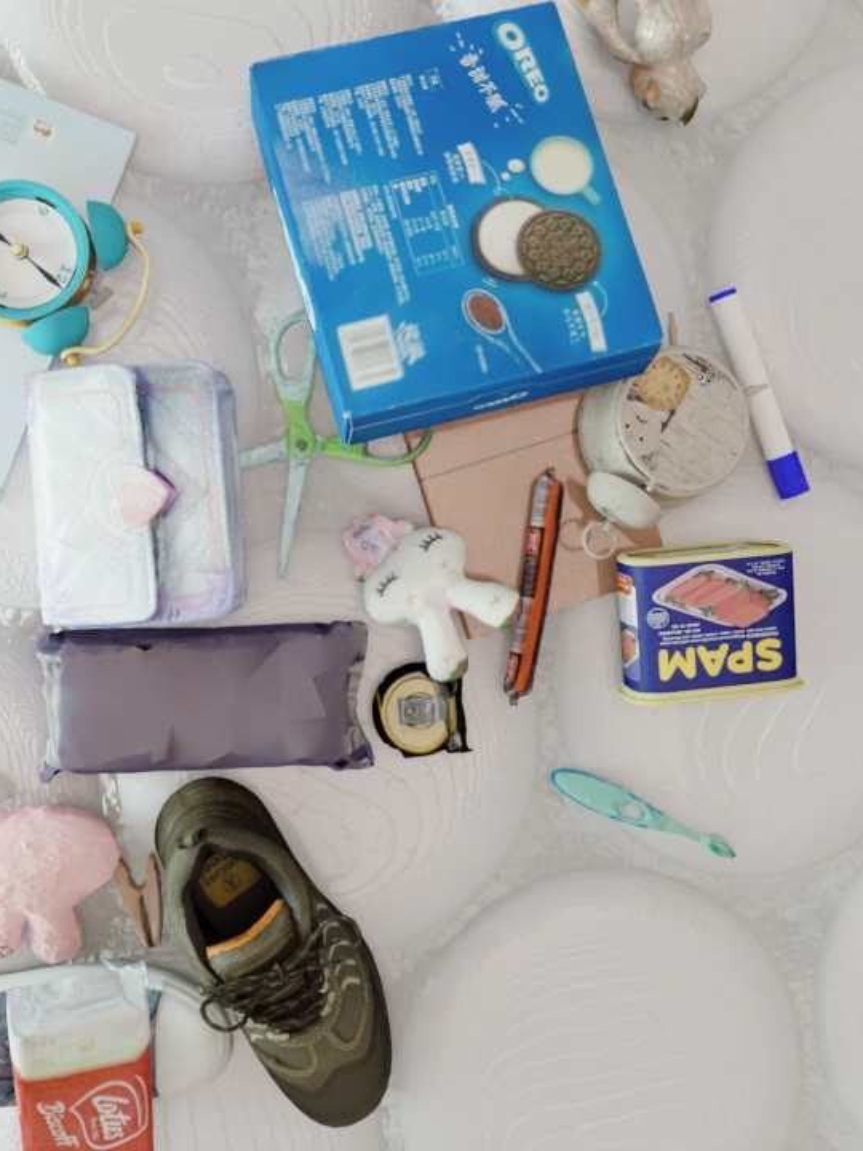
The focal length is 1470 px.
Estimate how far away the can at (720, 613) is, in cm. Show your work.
Edges: (618, 621), (795, 621)
Real size across the view ≈ 11.3 cm
Size in pixels = 795 - 618 = 177 px
Depth = focal length * real size / size in pixels = 1470 * 11.3 / 177 = 93.8 cm
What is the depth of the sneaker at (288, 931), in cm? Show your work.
Edges: (159, 812), (381, 1100)
Real size across the view ≈ 21.7 cm
Size in pixels = sqrt((381 - 159)^2 + (1100 - 812)^2) = 364 px
Depth = focal length * real size / size in pixels = 1470 * 21.7 / 364 = 87.6 cm
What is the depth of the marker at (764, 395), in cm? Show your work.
Edges: (720, 291), (796, 497)
Real size across the view ≈ 14.4 cm
Size in pixels = sqrt((796 - 720)^2 + (497 - 291)^2) = 220 px
Depth = focal length * real size / size in pixels = 1470 * 14.4 / 220 = 96.2 cm
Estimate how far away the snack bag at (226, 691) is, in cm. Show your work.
Edges: (47, 704), (356, 693)
Real size across the view ≈ 19.1 cm
Size in pixels = sqrt((356 - 47)^2 + (704 - 693)^2) = 309 px
Depth = focal length * real size / size in pixels = 1470 * 19.1 / 309 = 90.9 cm
